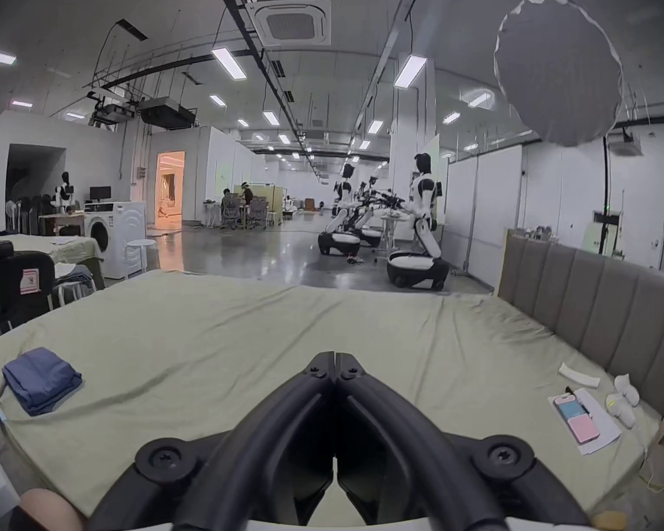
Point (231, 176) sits 26.1 feet from the camera.
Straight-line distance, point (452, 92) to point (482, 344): 27.2 feet.
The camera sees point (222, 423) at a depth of 1.2 feet.
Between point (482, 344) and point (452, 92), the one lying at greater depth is point (452, 92).
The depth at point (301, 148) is 25.7 feet.
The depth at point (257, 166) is 25.8 feet.
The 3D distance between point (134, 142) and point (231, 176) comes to 12.0 feet.
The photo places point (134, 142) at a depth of 17.6 feet.
